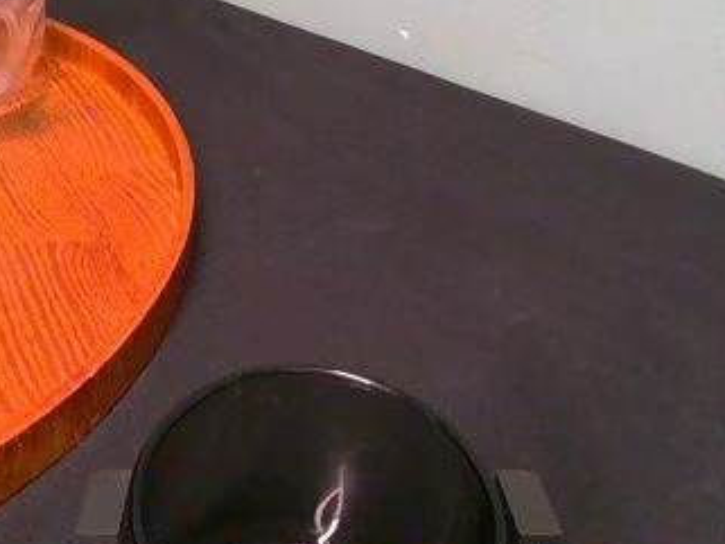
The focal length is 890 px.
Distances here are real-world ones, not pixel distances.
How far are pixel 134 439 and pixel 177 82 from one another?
217mm

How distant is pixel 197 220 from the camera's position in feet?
1.052

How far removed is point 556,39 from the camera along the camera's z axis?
423 mm

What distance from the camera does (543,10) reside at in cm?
41.9

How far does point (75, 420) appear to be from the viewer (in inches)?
8.97

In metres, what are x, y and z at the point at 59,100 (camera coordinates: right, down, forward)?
(-0.128, -0.073, 0.364)

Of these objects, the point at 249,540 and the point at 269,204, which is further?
the point at 269,204

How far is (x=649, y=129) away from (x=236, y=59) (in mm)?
199

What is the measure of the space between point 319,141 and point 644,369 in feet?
0.536

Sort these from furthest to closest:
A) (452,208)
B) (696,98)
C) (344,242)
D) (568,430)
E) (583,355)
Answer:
(696,98)
(452,208)
(344,242)
(583,355)
(568,430)

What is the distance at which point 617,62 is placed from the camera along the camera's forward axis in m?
0.415

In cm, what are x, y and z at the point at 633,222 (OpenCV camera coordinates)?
(10.7, -2.0, 36.5)

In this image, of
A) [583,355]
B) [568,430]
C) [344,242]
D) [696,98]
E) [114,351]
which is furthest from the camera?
[696,98]

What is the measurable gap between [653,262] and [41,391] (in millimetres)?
225

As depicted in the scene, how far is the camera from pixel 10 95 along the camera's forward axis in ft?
1.063

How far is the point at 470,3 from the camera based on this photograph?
434 mm

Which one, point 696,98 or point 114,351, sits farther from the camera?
point 696,98

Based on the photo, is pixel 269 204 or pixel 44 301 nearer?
pixel 44 301

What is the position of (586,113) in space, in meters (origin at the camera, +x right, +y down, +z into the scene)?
(0.106, -0.076, 0.434)

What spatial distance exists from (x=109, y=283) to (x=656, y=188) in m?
0.236

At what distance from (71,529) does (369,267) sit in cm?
14.1

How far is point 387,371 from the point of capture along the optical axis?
0.273 m

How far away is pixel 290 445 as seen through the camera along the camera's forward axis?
0.191 metres
